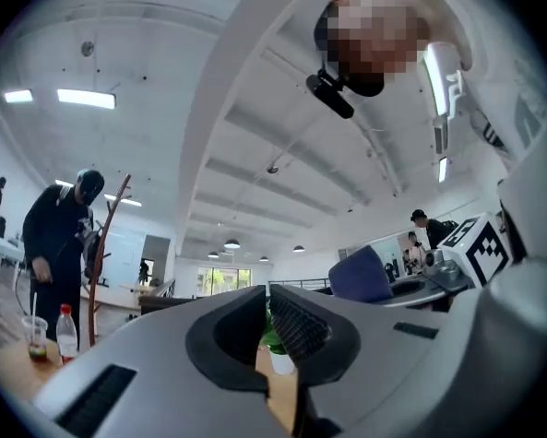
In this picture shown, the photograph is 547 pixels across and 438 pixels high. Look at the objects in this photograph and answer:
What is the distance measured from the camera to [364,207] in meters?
4.925

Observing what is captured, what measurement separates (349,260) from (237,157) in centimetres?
328.8

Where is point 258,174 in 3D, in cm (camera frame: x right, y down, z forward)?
(-38.1, -116.3, 353.6)

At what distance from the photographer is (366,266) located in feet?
0.482

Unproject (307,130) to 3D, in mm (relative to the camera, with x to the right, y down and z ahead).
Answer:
(656, -1669, 2346)

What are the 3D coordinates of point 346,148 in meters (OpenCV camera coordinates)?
(1.595, -1.520, 2.675)

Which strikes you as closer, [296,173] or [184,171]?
[184,171]

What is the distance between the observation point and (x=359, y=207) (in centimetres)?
505.0

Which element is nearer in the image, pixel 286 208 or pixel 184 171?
pixel 184 171

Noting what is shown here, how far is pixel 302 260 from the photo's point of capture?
6016 millimetres

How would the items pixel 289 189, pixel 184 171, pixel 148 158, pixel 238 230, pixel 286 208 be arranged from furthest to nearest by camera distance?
pixel 238 230
pixel 286 208
pixel 289 189
pixel 148 158
pixel 184 171

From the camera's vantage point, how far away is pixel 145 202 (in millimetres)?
3729

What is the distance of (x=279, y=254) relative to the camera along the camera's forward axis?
256.64 inches

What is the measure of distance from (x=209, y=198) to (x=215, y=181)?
2.803 ft

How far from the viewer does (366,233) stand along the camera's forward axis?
4731 millimetres

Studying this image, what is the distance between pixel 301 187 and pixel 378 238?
3.469 m

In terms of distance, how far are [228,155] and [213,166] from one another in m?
0.467

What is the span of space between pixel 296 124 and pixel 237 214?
138.86 inches

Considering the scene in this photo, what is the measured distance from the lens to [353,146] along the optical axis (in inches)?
101.88

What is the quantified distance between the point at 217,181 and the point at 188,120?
2841 mm

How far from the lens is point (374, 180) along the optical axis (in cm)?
361.4

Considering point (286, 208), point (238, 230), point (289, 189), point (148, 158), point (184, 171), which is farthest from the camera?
point (238, 230)

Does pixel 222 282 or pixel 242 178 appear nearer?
pixel 242 178
